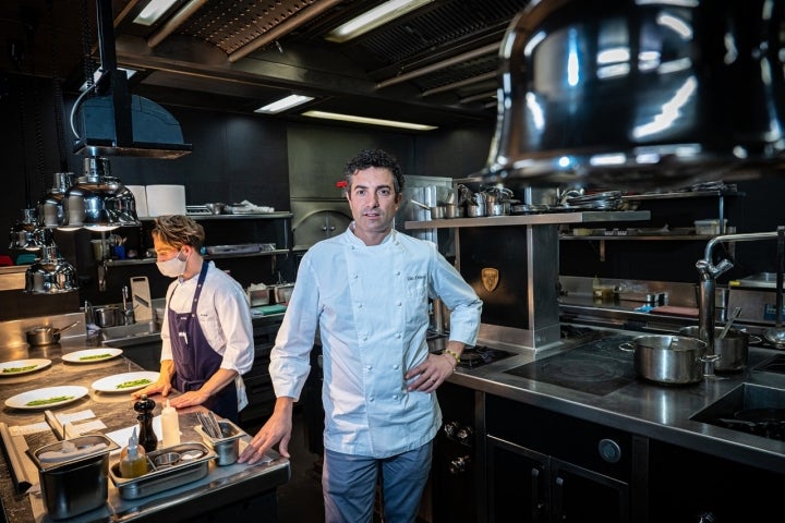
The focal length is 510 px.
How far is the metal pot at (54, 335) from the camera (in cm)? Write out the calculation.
Edge pixels: (25, 332), (79, 321)
Actual span ≈ 40.9 cm
Span in pixels = √((79 - 25)² + (332 - 321)²) = 55 px
Distance from the camera = focal length × actual span / span in pixels = 510 × 40.9 / 55 = 379.3 cm
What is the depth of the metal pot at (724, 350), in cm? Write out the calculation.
Edge pixels: (679, 333), (749, 336)
Actual span ≈ 32.2 cm
Span in pixels = √((749 - 679)² + (336 - 333)²) = 70 px
Distance from the camera = focal length × actual span / span in pixels = 510 × 32.2 / 70 = 234.6 cm
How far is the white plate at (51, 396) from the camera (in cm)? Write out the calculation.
Edge pixels: (4, 402), (88, 393)
Actual span ≈ 40.6 cm
Span in pixels = √((88 - 4)² + (402 - 393)²) = 84 px
Distance from the camera = focal length × actual span / span in pixels = 510 × 40.6 / 84 = 246.5 cm
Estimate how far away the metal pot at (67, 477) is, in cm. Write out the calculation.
Edge pixels: (38, 472), (117, 446)
Actual span ≈ 23.2 cm
Span in pixels = √((117 - 38)² + (472 - 446)²) = 83 px
Distance from the camera = focal length × actual span / span in pixels = 510 × 23.2 / 83 = 142.6 cm
